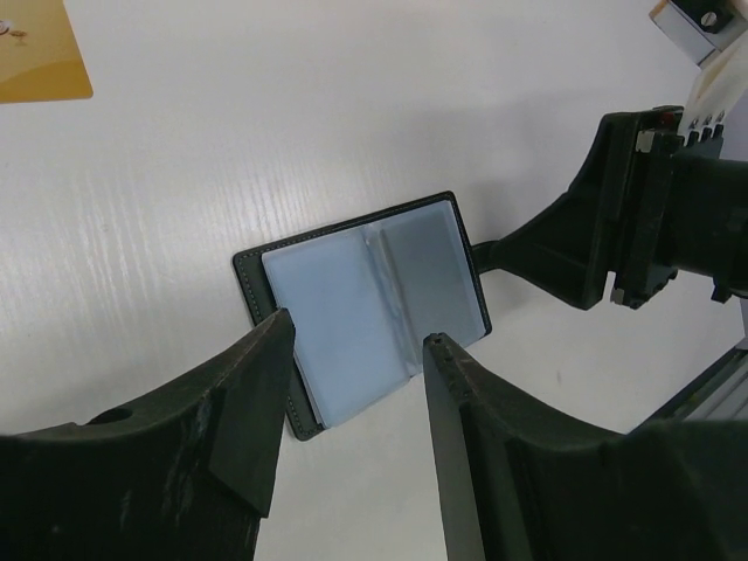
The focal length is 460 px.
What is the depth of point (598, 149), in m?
0.23
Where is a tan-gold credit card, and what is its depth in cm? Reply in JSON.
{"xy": [42, 69], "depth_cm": 18.9}
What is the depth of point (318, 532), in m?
0.24
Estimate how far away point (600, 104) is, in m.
0.42
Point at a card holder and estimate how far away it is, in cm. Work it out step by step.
Location: (367, 285)
Endpoints: (341, 223), (395, 388)
Size in pixels = sqrt((395 - 341)^2 + (388 - 223)^2) = 174 px
True size: about 10.1 cm
Distance from the camera = focal length * true size / size in pixels = 460 * 10.1 / 174 = 26.7 cm
